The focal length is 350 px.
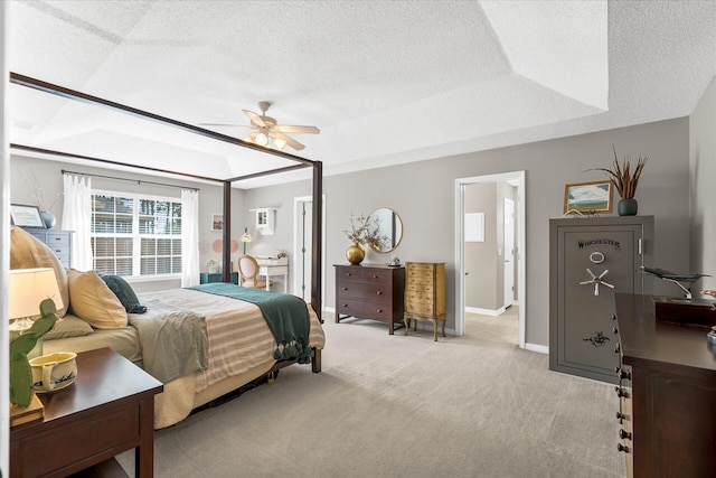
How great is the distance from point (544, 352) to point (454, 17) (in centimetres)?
336

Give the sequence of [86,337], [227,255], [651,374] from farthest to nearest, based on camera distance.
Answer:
[227,255]
[86,337]
[651,374]

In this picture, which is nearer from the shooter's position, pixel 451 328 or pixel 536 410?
pixel 536 410

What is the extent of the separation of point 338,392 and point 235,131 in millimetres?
3366

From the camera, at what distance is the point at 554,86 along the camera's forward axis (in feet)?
9.77

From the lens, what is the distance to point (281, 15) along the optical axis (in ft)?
6.97

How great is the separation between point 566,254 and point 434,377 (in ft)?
5.36

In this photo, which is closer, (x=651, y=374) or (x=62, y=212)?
(x=651, y=374)

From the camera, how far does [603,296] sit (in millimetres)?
2984

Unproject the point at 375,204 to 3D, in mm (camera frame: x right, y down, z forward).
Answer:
(266, -532, 5332)

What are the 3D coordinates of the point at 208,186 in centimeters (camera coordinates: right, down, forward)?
(-289, -102, 672)

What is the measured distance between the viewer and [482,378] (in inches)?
120

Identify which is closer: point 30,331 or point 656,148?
point 30,331

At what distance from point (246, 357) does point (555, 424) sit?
2.16 metres

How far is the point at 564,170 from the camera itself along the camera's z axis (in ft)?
12.2

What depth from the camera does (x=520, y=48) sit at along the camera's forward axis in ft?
8.73

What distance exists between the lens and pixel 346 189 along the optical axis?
5.67 m

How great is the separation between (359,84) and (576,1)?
1.64m

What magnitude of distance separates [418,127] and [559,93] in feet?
4.54

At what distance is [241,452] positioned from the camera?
1991 mm

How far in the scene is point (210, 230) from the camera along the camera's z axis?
6848 mm

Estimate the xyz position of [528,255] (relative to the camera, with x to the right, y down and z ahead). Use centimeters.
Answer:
(193, 19, 394)

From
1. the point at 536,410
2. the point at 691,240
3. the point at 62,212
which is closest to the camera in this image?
the point at 536,410
